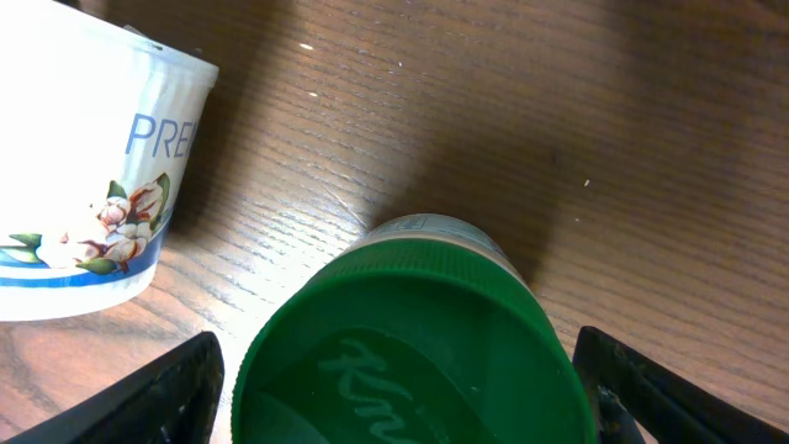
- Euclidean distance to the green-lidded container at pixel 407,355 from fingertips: 2.8 centimeters
